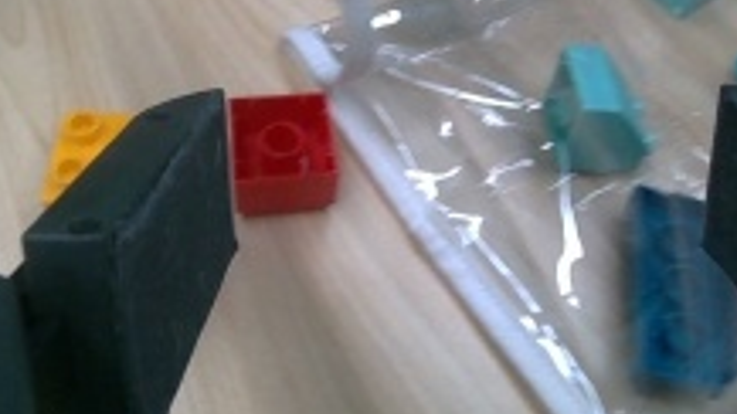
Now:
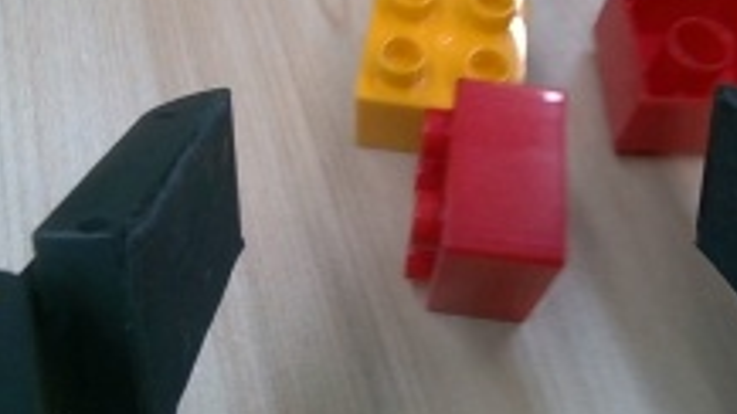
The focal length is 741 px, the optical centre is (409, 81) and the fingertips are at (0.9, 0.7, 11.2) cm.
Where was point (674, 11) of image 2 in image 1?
[265, 119]
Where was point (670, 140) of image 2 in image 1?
[272, 205]
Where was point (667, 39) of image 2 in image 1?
[258, 138]
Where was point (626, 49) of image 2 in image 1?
[232, 148]
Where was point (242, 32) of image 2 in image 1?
out of view
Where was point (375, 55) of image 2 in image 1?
[51, 174]
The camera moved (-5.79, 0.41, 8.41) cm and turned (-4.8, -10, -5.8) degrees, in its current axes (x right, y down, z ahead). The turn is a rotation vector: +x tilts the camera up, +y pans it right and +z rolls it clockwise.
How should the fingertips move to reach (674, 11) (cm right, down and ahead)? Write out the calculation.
Same point in image 1: (265, 119)
Lens distortion: small
Corrected for the turn = (265, 119) rotated by (4.8, 10, 5.8) degrees = (396, 49)
Parallax in x = 396 - 674 = -278 px
Pixels from centre = 396 - 409 = -13 px
Depth = (focal length * move right - pixels from centre * move ahead) / parallax = (741 * (-5.79) - (-13) * 8.41) / (-278) = (-4290.39 - (-109.33)) / (-278) = -4181.06 / (-278) = 15.0 cm
Right of the camera = (x - centre x) * depth / focal length = (674 - 409) * 15.0 / 741 = 5.4 cm
Down from the camera = (y - centre y) * depth / focal length = (11 - 81) * 15.0 / 741 = -1.4 cm
Offset = (right, down, depth) - fingertips = (5.4, -1.4, 15.0) - (0.9, 0.7, 11.2) = (4.5, -2.1, 3.8) cm
Between the fingers? no
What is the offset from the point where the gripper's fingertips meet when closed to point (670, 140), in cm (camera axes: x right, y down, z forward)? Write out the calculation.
Same point in image 1: (272, 205)
Lens distortion: small
Corrected for the turn = (272, 205) rotated by (4.8, 10, 5.8) degrees = (395, 133)
Parallax in x = 395 - 670 = -275 px
Pixels from centre = 395 - 409 = -14 px
Depth = (focal length * move right - pixels from centre * move ahead) / parallax = (741 * (-5.79) - (-14) * 8.41) / (-275) = (-4290.39 - (-117.74)) / (-275) = -4172.65 / (-275) = 15.2 cm
Right of the camera = (x - centre x) * depth / focal length = (670 - 409) * 15.2 / 741 = 5.4 cm
Down from the camera = (y - centre y) * depth / focal length = (140 - 81) * 15.2 / 741 = 1.2 cm
Offset = (right, down, depth) - fingertips = (5.4, 1.2, 15.2) - (0.9, 0.7, 11.2) = (4.5, 0.5, 4.0) cm
Between the fingers? no
